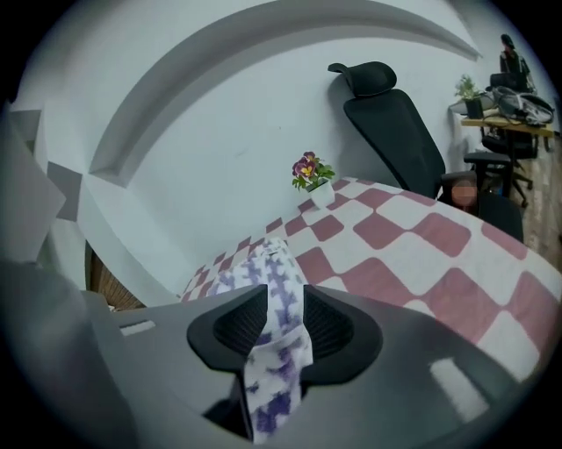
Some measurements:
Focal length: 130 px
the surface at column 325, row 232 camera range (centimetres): 29
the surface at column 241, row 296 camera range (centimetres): 8
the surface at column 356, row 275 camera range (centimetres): 17
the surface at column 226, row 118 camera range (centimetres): 40
